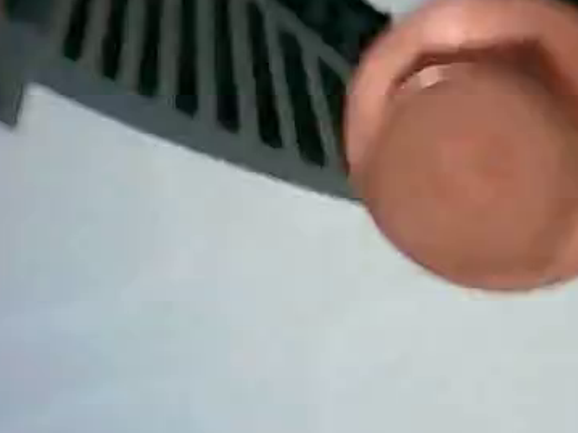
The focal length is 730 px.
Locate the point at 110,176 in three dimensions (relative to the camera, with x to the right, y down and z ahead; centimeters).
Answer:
(-5.4, -1.2, 22.8)

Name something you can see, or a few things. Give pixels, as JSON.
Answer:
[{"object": "copper-headed bolt", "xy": [496, 142]}]

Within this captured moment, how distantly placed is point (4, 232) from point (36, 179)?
0.71 inches

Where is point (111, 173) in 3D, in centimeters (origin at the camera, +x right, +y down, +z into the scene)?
(-5.4, -1.3, 22.9)

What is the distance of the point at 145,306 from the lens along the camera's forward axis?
0.737ft

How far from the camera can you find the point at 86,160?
0.748ft

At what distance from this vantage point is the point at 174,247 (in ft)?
0.75

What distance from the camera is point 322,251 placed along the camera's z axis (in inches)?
9.22

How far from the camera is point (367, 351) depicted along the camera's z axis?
23.2cm

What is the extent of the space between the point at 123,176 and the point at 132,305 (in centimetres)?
3.9

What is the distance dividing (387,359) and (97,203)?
0.336 ft

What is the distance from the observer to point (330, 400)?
0.750 feet

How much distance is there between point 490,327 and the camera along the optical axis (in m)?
0.24

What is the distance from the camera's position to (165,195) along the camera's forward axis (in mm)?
230

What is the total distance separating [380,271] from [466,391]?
0.05 m
